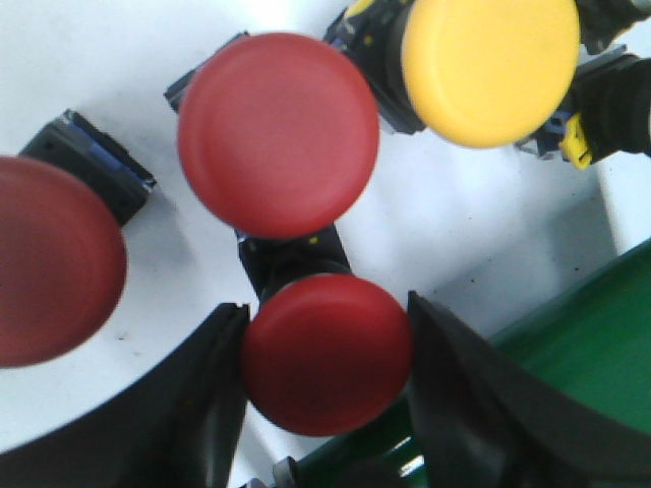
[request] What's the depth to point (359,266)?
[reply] Approx. 7.5 inches.
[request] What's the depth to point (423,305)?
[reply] Approx. 4.6 inches.
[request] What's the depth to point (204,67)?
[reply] Approx. 3.5 inches.
